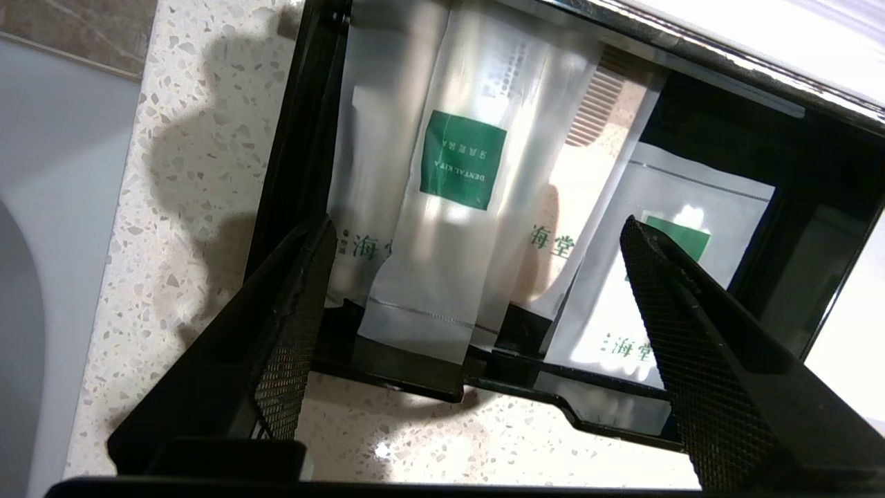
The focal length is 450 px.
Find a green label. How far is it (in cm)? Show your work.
Position in the image: (462, 140)
Edge pixels: (449, 199), (469, 119)
Apparent size = sqrt((469 - 449)**2 + (199 - 119)**2) = 82 px
Real size ~ 2.8 cm
Distance = focal length * real size / apparent size = 450 * 2.8 / 82 = 15.4 cm
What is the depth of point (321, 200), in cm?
16.7
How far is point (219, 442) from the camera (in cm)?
6.1
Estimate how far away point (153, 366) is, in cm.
19.3
